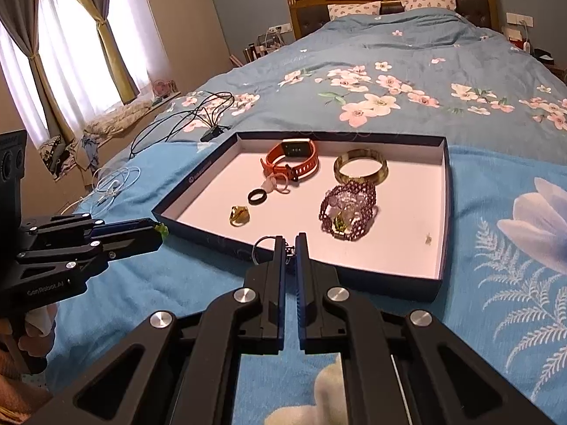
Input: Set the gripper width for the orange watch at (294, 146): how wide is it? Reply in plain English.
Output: The orange watch at (294, 146) measures 7.3 centimetres across.
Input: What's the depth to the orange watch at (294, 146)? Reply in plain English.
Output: From the lens, the orange watch at (294, 146) is about 34.9 centimetres away.
